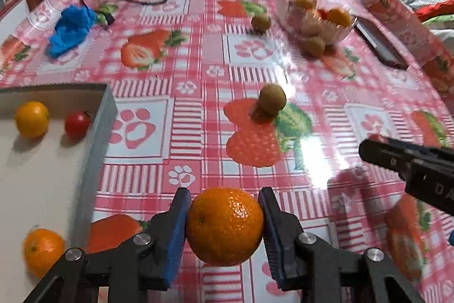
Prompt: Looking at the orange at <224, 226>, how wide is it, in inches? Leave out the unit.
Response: 1.3

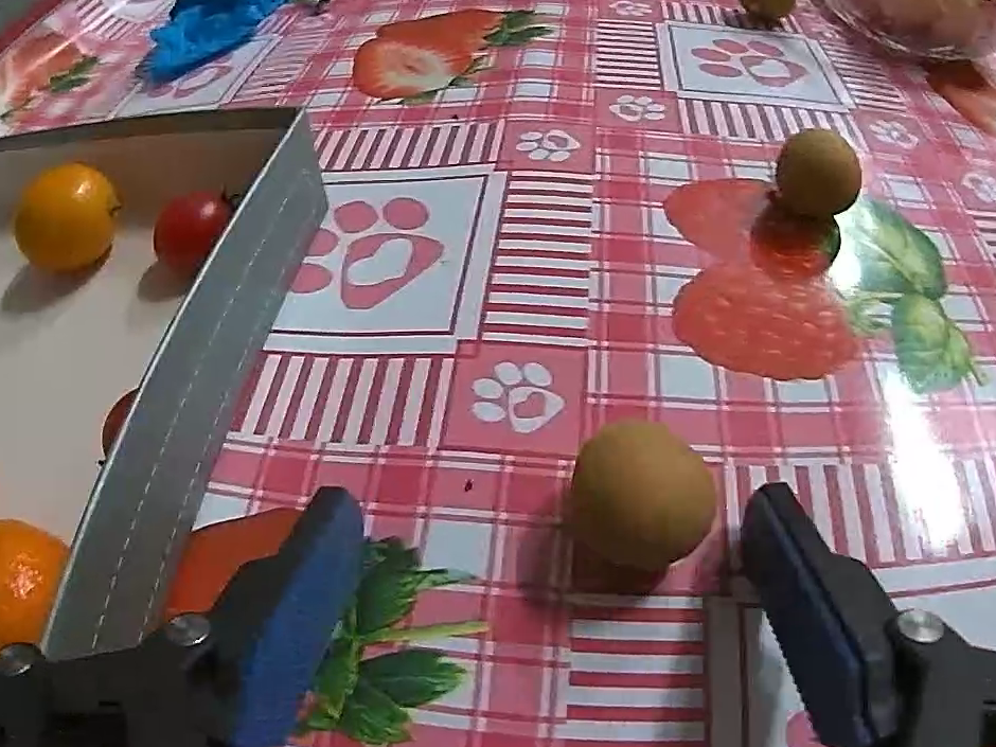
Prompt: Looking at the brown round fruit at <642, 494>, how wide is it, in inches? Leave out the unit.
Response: 1.0

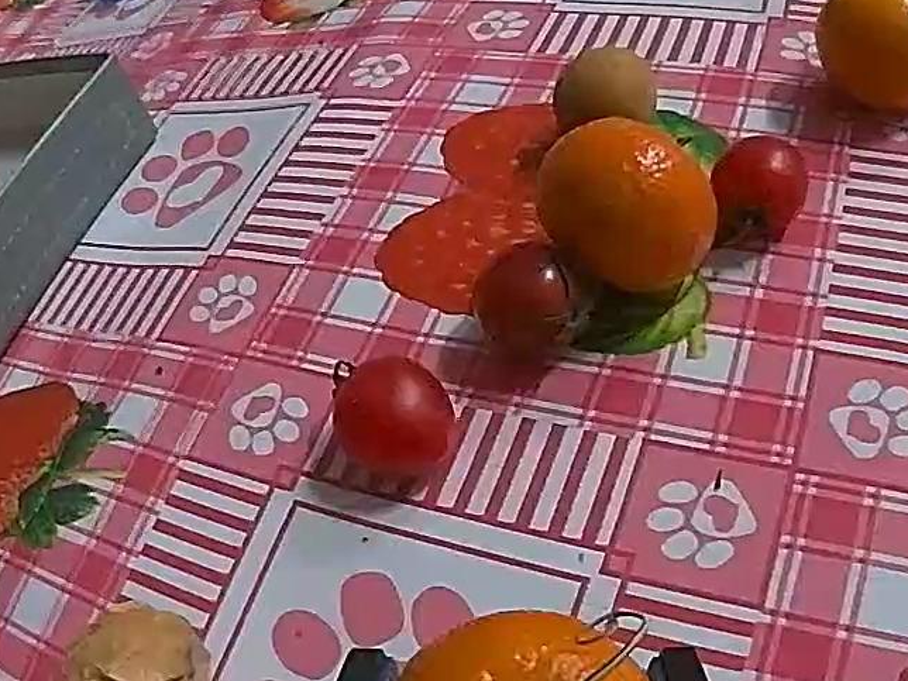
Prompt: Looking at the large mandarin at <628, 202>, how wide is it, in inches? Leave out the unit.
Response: 1.5

